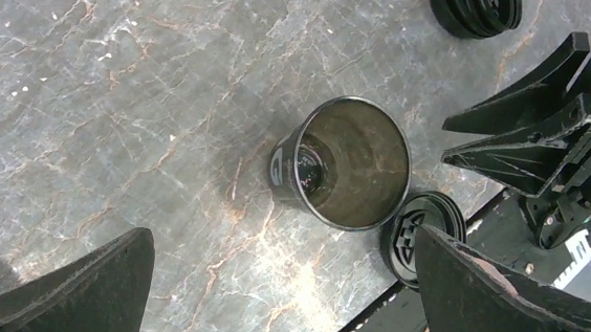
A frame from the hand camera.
The horizontal offset in the image from the tool tip to the lidless black cup at pixel <341, 160> is 1.9 in right.
To grasp the black lid at pixel <430, 209>, the jaws have to slide right.
The lidless black cup at pixel <341, 160> lies ahead of the gripper tips, along the gripper axis, by 6.7 in.
